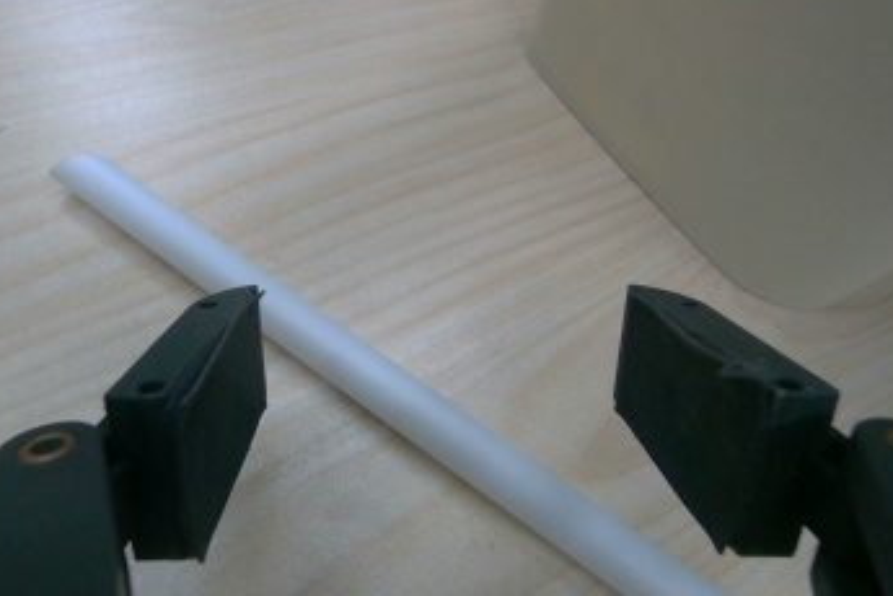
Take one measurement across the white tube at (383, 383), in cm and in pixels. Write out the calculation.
Physical span ≈ 1.0 cm
Edge pixels: (368, 405), (395, 367)
Span in the image = √((395 - 368)² + (405 - 367)²) = 47 px
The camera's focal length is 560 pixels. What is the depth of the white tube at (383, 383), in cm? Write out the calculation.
Distance = focal length × physical span / span in the image = 560 × 1.0 / 47 = 11.9 cm
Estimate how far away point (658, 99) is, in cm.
16.0
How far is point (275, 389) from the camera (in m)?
0.13
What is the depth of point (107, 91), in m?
0.17
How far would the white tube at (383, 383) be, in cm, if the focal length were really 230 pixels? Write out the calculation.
Distance = focal length × physical span / span in the image = 230 × 1.0 / 47 = 4.9 cm
